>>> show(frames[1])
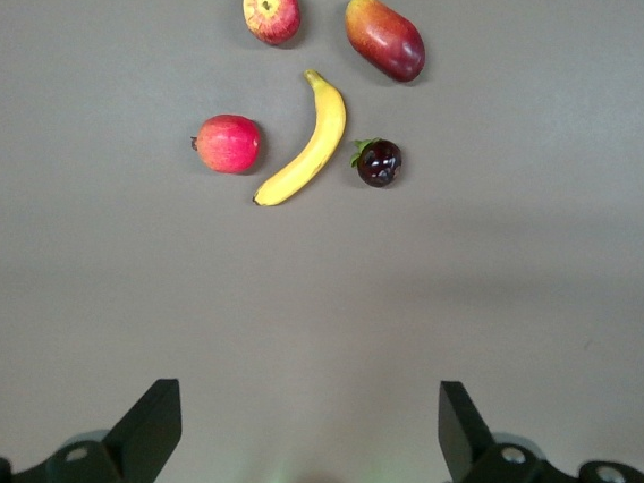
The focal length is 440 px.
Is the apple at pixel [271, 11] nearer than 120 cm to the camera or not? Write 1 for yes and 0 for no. 1
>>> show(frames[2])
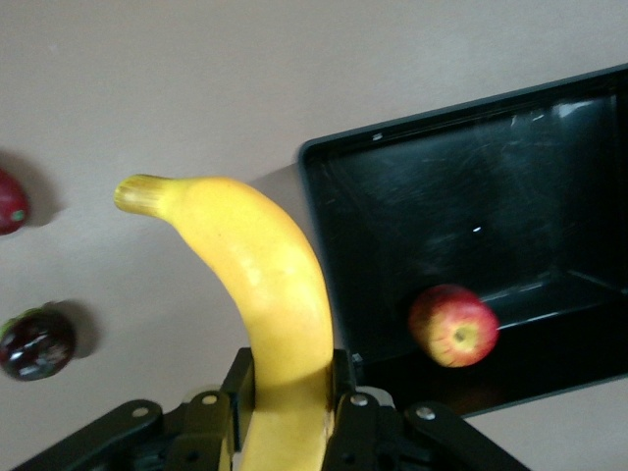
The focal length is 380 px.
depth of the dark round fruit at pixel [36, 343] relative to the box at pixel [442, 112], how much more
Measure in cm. 7.7
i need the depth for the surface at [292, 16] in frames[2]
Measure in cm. 33.3
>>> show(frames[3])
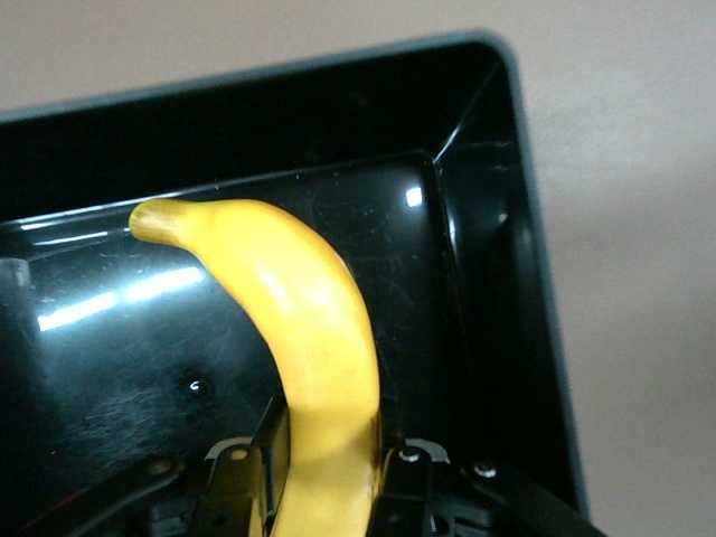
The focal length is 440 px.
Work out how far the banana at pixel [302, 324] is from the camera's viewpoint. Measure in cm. 13.3
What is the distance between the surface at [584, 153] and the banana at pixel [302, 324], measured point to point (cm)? 19.3
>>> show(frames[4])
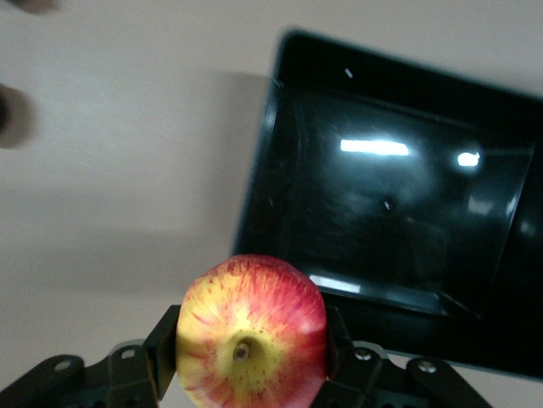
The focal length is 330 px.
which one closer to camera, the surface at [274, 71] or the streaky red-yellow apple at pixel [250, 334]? streaky red-yellow apple at pixel [250, 334]
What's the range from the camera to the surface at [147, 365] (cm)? 10.8
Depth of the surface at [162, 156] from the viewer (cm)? 35.2
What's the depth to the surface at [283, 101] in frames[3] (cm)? 15.3
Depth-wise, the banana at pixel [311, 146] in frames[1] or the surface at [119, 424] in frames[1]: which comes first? surface at [119, 424] in frames[1]
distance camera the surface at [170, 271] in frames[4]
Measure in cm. 36.8
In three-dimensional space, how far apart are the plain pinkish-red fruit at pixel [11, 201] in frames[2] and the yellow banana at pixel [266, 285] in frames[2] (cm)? 30.3
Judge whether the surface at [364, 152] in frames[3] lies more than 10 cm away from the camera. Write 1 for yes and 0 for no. 1
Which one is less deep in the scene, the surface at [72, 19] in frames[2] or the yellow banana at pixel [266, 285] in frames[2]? yellow banana at pixel [266, 285] in frames[2]
